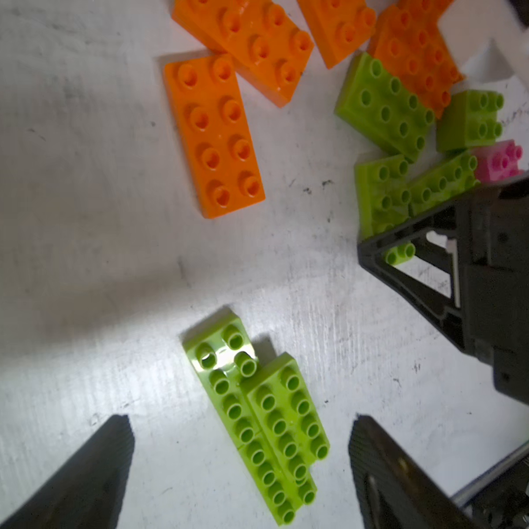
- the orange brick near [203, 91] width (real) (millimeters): 32
